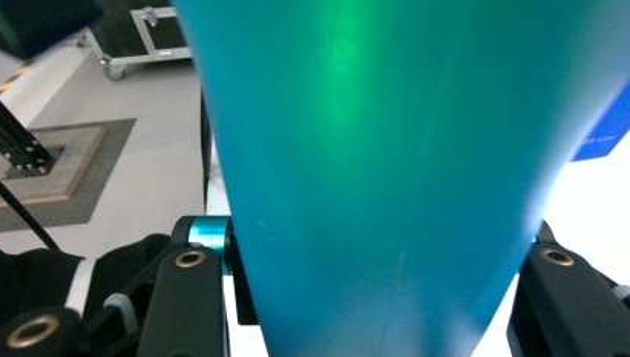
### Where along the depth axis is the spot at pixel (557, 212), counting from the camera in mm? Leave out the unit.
280

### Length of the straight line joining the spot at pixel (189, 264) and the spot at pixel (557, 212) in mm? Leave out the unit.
313

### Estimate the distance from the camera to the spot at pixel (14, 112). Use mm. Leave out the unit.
1608

